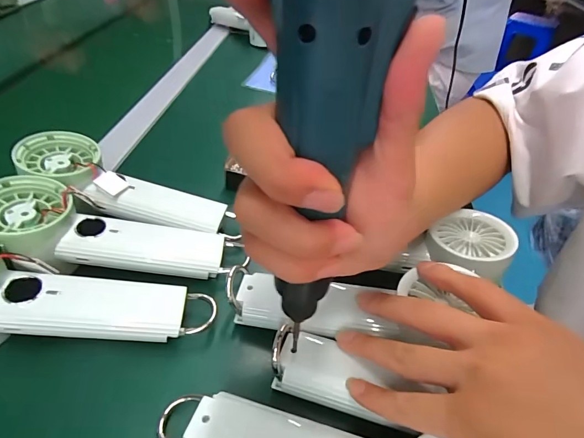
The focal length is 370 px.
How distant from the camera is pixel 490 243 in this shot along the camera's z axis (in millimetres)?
282

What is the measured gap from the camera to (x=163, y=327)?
245 millimetres

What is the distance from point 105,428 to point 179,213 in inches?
13.33

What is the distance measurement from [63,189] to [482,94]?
0.358 m

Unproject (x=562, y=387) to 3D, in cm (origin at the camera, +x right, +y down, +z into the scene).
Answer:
(10.3, 6.4, 13.7)

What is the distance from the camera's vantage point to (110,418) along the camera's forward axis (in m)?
0.468

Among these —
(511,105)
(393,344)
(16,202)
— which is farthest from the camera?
(511,105)

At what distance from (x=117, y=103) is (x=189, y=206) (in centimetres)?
58.4

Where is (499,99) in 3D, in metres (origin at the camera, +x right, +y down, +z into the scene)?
(0.176, -0.101, 0.316)

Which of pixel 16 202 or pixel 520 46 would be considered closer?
pixel 16 202

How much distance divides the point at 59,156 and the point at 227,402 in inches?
10.17

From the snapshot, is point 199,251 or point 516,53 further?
point 516,53

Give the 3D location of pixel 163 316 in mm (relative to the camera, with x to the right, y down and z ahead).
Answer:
(-89, 68, 251)

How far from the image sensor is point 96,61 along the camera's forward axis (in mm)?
714

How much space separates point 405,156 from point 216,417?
0.558 ft

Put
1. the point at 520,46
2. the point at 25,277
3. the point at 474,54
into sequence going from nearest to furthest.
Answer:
the point at 25,277, the point at 474,54, the point at 520,46

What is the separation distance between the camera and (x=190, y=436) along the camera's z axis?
7.59 inches

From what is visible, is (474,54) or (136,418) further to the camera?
(474,54)

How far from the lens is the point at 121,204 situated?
310 mm

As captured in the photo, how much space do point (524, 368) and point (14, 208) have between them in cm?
33.3

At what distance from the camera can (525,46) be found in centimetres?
224.6

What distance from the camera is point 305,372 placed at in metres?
0.226

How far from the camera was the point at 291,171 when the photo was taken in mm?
131
